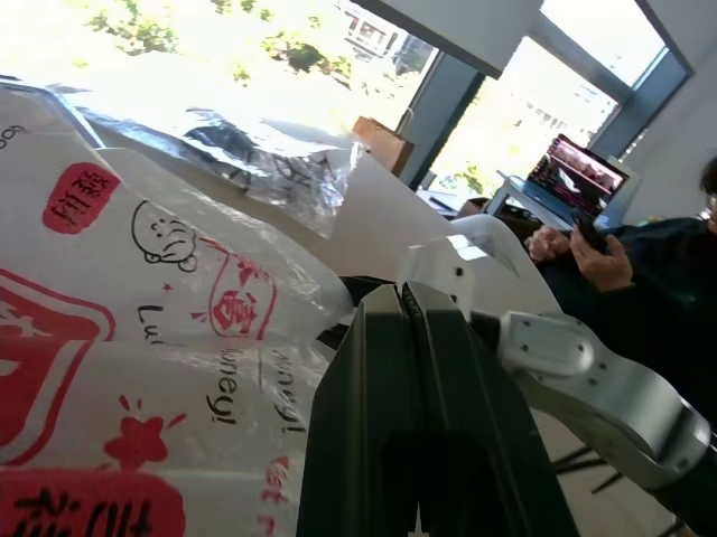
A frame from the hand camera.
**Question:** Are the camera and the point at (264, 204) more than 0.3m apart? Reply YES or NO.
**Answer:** YES.

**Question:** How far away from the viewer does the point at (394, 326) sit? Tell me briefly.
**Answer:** Estimated at 0.074m.

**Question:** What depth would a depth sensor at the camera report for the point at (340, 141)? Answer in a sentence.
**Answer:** It's about 0.714m away.

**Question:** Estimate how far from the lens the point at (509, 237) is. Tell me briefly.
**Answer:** Roughly 0.869m.

